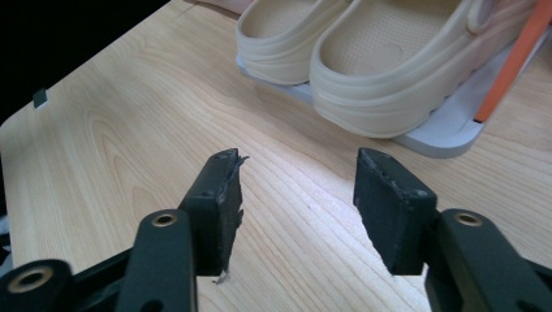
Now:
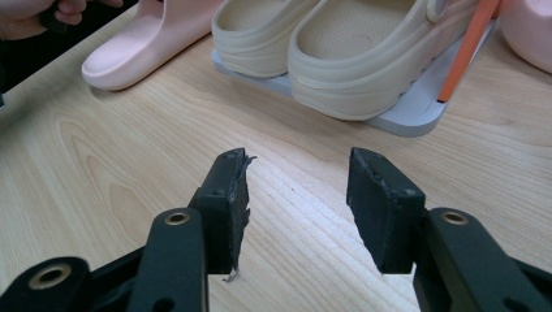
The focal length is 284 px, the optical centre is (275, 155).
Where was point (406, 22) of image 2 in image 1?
[443, 34]
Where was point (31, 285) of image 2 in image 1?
on the gripper
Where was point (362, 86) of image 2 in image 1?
[388, 104]
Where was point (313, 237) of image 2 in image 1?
[326, 260]
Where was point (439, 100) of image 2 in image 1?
[476, 120]
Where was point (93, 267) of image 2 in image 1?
hidden
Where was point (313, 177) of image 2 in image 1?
[330, 195]
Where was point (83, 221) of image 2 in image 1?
[107, 221]
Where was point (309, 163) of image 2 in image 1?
[327, 179]
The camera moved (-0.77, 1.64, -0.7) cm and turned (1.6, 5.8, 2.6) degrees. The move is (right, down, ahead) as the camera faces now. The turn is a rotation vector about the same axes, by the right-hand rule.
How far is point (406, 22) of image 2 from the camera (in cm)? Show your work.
Match in image 1: (443, 34)
Lens distortion: small
Corrected for the turn = (443, 34) rotated by (-1.6, -5.8, -2.6) degrees = (400, 43)
Shift in y = 43 − 22 = 21 px
Pixels from centre = 43 − 155 = -112 px
Depth = (focal length × move down − pixels from centre × move ahead) / shift = (284 × 1.64 − (-112) × (-0.7)) / 21 = (465.76 − 78.4) / 21 = 387.36 / 21 = 18.4 cm
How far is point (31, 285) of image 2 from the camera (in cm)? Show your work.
Match in image 1: it moves with the camera, so can't triangulate
Depth ≈ 5.1 cm
